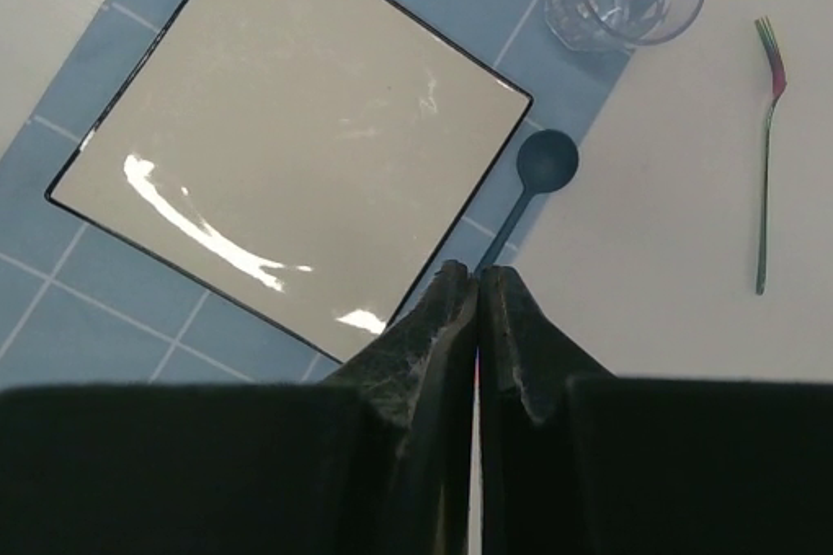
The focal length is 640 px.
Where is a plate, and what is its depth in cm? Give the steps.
Pixel: (298, 133)
Opposite edges: (149, 50), (437, 251)
Size in the image = sqrt((437 - 149)^2 + (251 - 50)^2) = 351 px
True size: about 21.4 cm
Depth = focal length * true size / size in the image = 640 * 21.4 / 351 = 39.0 cm
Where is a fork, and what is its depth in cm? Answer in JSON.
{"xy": [766, 149], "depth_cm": 50.0}
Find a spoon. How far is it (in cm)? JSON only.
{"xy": [546, 162], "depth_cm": 44.2}
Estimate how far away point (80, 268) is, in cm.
39.0
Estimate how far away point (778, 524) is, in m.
0.029
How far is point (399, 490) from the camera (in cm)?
4.9
